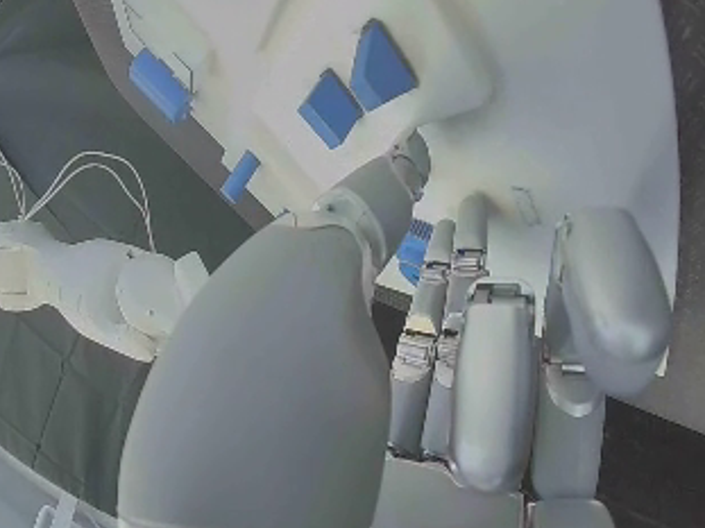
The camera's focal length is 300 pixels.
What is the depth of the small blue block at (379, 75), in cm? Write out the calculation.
True span ≈ 1.9 cm
Endpoints: (359, 41), (392, 97)
Span in pixels = sqrt((392 - 359)^2 + (97 - 41)^2) = 65 px
Depth = focal length * true span / span in pixels = 300 * 1.9 / 65 = 8.8 cm
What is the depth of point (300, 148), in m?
0.205
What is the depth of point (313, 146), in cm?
19.0
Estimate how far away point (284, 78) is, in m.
0.150
